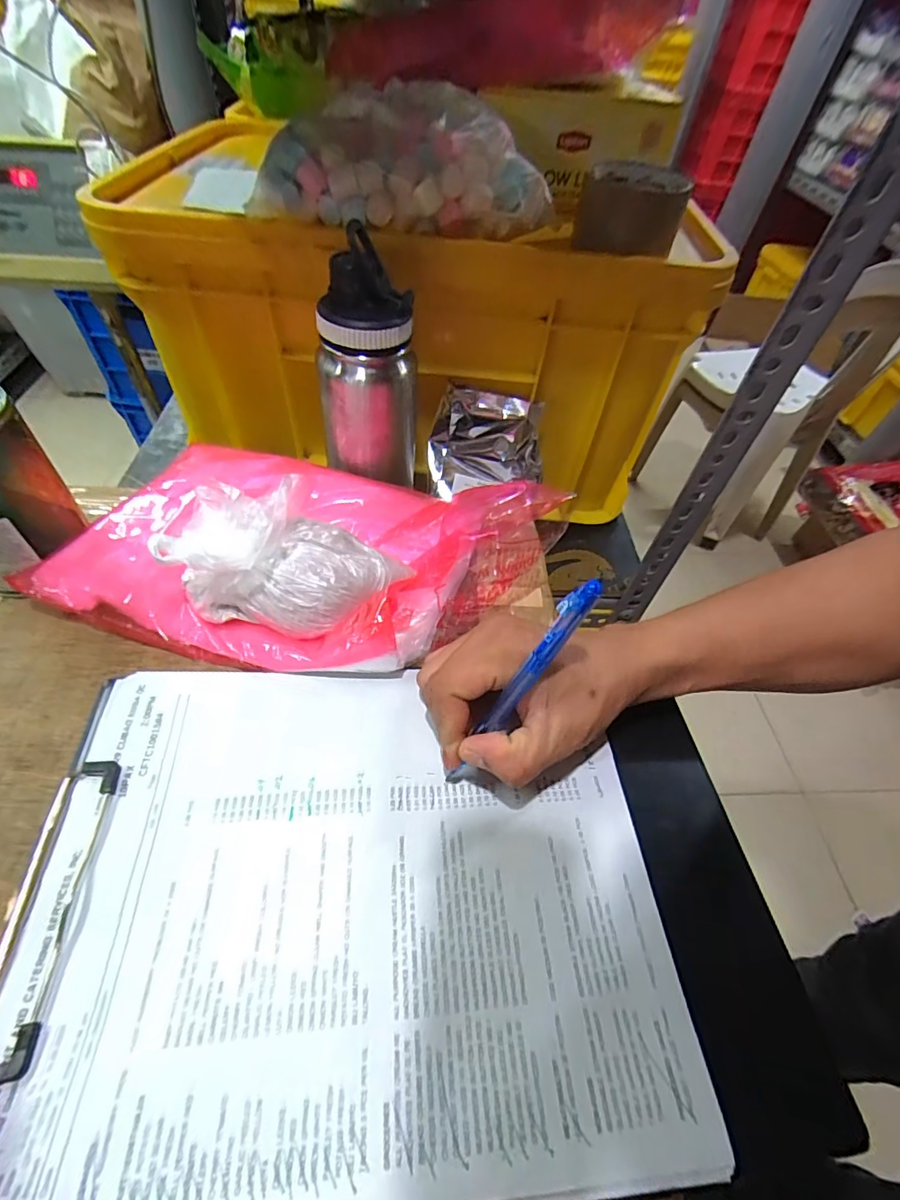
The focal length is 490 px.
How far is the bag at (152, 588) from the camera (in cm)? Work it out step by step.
Edge pixels: (80, 536), (539, 589)
Physical size parallel to the image plane ≈ 30.4 cm
Apparent size = √((539 − 80)² + (589 − 536)²) = 462 px
Distance = focal length × physical size ÷ apparent size = 490 × 30.4 ÷ 462 = 32.2 cm
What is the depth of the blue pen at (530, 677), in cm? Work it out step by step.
Edge pixels: (596, 578), (448, 782)
Physical size parallel to the image plane ≈ 12.2 cm
Apparent size = √((596 − 448)² + (782 − 578)²) = 252 px
Distance = focal length × physical size ÷ apparent size = 490 × 12.2 ÷ 252 = 23.7 cm
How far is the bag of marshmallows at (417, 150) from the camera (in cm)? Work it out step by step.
Edge pixels: (257, 170), (551, 197)
Physical size parallel to the image plane ≈ 22.5 cm
Apparent size = √((551 − 257)² + (197 − 170)²) = 295 px
Distance = focal length × physical size ÷ apparent size = 490 × 22.5 ÷ 295 = 37.4 cm
